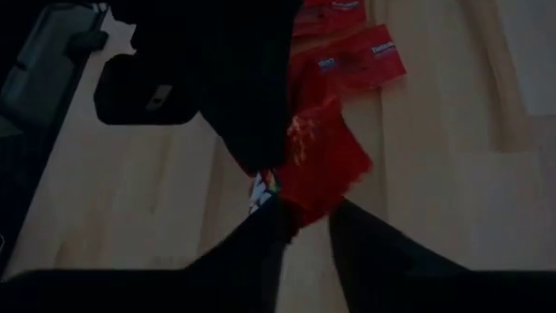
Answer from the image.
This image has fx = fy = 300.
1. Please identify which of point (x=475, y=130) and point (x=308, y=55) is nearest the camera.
point (x=475, y=130)
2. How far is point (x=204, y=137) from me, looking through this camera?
10.6in
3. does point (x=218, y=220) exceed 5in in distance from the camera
yep
